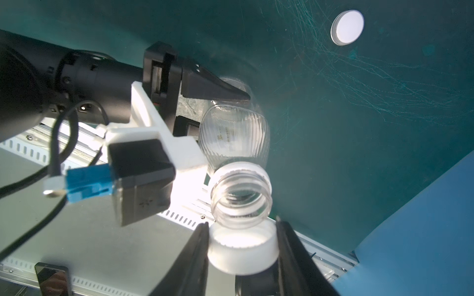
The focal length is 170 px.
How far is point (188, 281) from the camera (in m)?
0.062
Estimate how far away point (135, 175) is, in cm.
8.3
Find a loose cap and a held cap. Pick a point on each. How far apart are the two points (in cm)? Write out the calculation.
Loose cap: pixel (347, 26), depth ≈ 23.7 cm
Held cap: pixel (242, 252), depth ≈ 7.6 cm
Offset in the image plane ≈ 25.1 cm
Depth offset = 23.7 - 7.6 = 16.1 cm
Straight-line distance = sqrt(offset in the image plane^2 + depth offset^2) = sqrt(25.1^2 + 16.1^2) = 29.8 cm
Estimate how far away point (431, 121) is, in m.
0.307
